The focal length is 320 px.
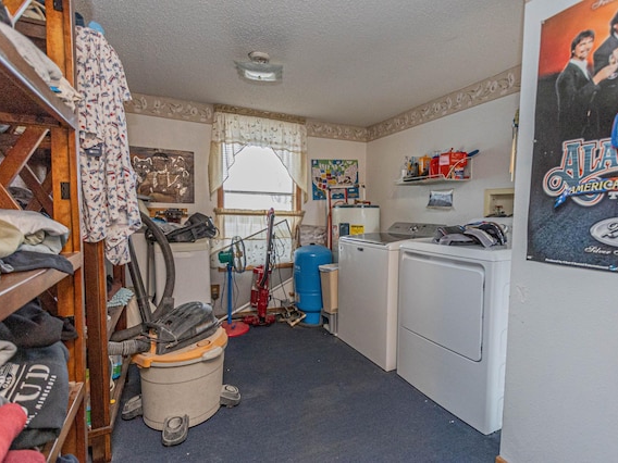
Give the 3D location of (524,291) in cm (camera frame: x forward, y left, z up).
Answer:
(137, -94, -26)

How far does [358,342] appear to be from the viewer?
2.75 metres

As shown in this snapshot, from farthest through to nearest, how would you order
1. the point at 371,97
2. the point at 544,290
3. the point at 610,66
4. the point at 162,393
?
the point at 371,97
the point at 162,393
the point at 544,290
the point at 610,66

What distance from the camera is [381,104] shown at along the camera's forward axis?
130 inches

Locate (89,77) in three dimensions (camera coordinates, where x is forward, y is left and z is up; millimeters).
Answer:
(1326, 872, 614)

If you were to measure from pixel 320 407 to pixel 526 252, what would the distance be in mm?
1475

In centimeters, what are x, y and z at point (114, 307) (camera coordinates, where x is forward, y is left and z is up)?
(184, 107, -42)

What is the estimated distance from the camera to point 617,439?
1067 mm

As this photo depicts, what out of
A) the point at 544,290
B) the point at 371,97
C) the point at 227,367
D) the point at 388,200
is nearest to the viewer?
the point at 544,290

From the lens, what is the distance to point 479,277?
1.76 meters

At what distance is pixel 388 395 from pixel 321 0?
2393 mm

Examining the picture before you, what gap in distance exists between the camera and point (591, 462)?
114 cm

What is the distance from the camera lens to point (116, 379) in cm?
202

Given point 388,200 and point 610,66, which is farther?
point 388,200

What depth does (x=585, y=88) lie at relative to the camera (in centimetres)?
113

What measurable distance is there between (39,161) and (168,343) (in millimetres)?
1061

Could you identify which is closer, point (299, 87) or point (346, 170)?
point (299, 87)

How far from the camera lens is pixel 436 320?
2.02 m

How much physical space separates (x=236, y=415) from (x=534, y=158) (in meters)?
2.06

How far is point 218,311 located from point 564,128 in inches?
125

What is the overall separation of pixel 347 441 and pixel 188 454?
0.81 meters

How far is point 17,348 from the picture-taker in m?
0.76

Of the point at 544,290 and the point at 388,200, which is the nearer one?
the point at 544,290
